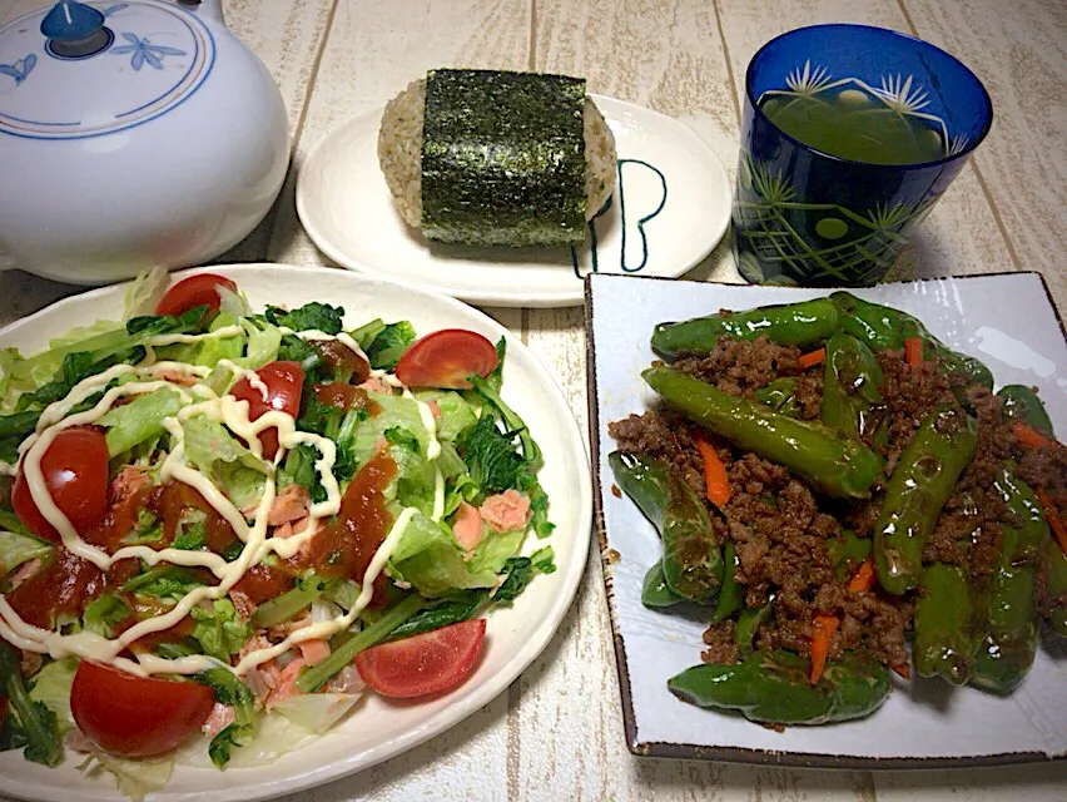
The white oval plate near 624,234 appears at a camera distance of 46.1 cm.
Taking the cherry tomato slice near 135,709 and the white oval plate near 624,234 at their real sizes, the bigger is the white oval plate.
Checking the cherry tomato slice near 135,709 against the blue cut glass cup near 830,189, the one with less depth is the cherry tomato slice.
The blue cut glass cup near 830,189 is approximately 7.9 cm in width.
The true length of the green pepper near 772,435, not its pixel size, is 7.3 cm.
